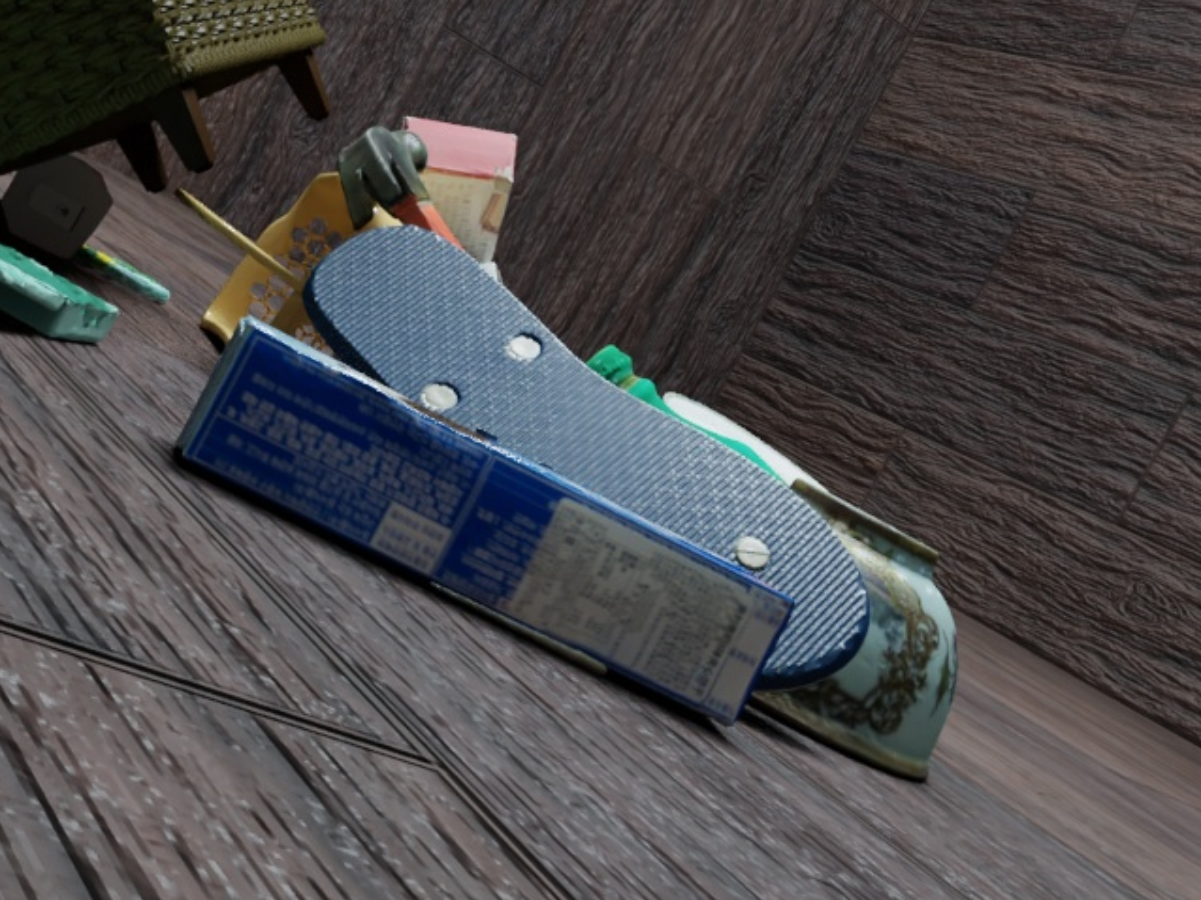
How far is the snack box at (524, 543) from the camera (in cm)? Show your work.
Opposite edges: (205, 384), (762, 661)
True size ≈ 22.8 cm
Apparent size = √((762 - 205)² + (661 - 384)²) = 622 px
Focal length ≈ 1730 px
Distance from the camera = focal length × true size / apparent size = 1730 × 22.8 / 622 = 63.4 cm
